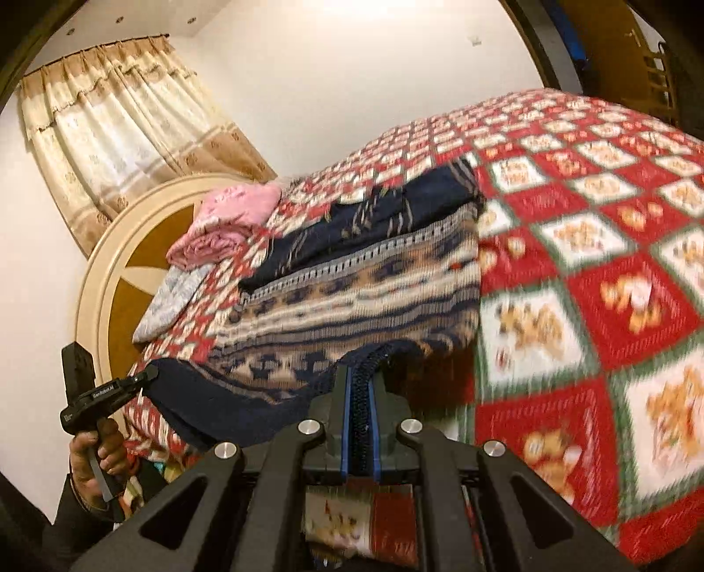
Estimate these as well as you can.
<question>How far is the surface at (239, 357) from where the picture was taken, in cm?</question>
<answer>37.1 cm.</answer>
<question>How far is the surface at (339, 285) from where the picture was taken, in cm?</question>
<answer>37.2 cm.</answer>
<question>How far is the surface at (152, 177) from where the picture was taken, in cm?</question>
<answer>109.6 cm.</answer>
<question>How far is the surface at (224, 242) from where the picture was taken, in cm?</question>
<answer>103.5 cm.</answer>
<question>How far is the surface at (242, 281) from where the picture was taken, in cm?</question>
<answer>55.2 cm.</answer>
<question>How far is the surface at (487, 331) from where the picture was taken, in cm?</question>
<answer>19.8 cm.</answer>
